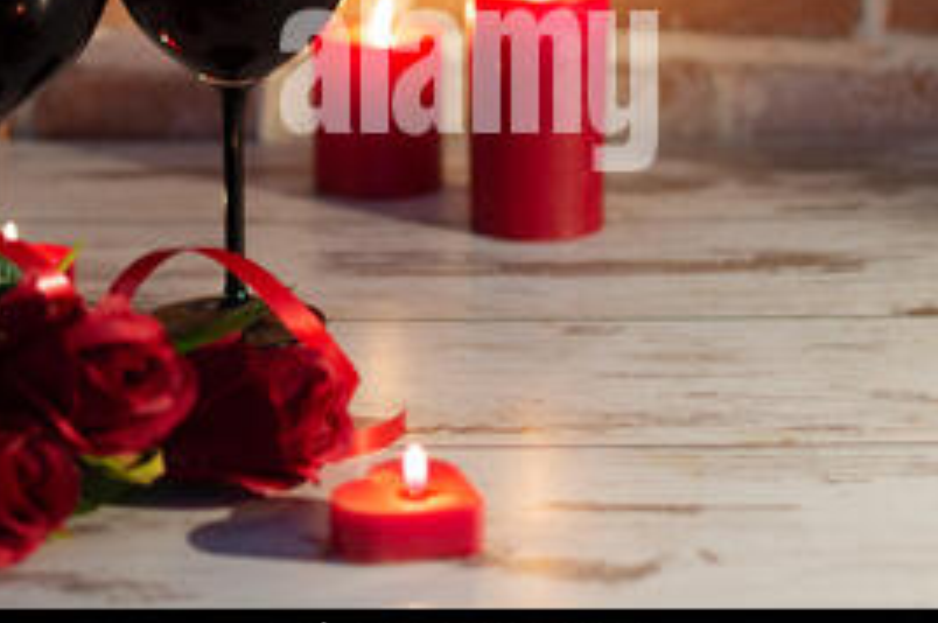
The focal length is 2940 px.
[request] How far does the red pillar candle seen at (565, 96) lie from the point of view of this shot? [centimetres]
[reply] 138
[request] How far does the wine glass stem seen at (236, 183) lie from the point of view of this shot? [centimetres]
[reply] 126
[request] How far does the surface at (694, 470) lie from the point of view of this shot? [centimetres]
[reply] 111
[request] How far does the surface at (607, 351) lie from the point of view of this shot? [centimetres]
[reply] 122
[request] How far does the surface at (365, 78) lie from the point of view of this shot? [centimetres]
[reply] 145
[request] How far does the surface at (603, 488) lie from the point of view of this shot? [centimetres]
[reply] 109
